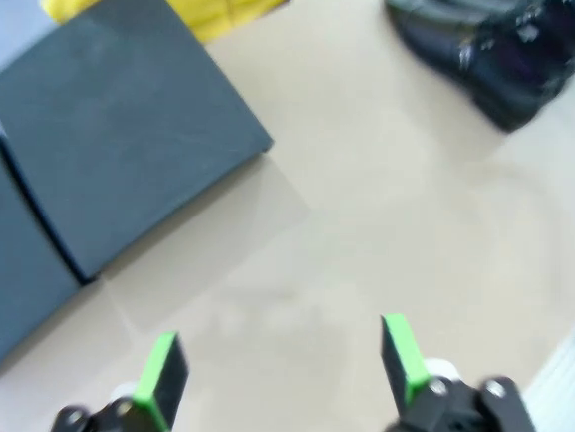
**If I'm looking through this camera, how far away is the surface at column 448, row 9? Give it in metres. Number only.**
0.40

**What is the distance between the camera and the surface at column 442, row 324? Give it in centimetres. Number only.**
35

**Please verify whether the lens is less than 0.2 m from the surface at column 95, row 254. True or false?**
false

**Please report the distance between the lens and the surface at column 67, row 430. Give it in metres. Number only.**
0.07

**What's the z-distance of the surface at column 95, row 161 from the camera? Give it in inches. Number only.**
12

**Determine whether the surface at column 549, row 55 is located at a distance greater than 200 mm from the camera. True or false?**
true

